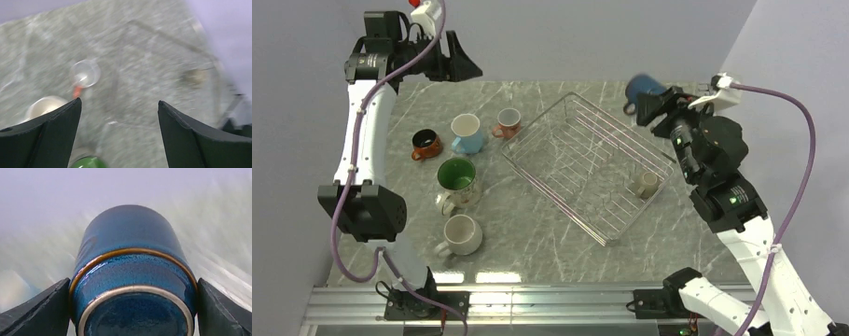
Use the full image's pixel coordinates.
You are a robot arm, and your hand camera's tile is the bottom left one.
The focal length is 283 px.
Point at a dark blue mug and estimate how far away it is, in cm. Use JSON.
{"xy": [132, 286], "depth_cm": 11.4}
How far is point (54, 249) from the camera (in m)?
0.861
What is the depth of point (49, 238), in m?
0.897
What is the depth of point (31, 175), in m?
0.697
